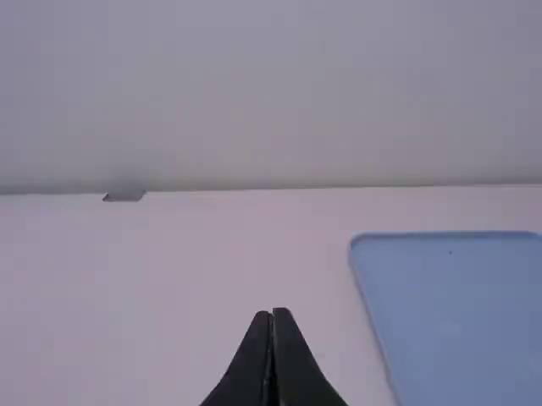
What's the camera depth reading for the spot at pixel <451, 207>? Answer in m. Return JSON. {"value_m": 0.533}
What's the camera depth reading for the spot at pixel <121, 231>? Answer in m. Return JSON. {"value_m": 0.482}
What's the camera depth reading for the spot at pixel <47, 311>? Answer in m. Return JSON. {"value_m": 0.352}
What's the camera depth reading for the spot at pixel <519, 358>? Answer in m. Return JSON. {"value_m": 0.300}
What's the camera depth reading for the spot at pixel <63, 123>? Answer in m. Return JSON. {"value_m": 0.544}
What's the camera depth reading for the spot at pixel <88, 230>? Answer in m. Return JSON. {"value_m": 0.482}
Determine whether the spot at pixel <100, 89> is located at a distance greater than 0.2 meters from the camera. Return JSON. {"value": true}
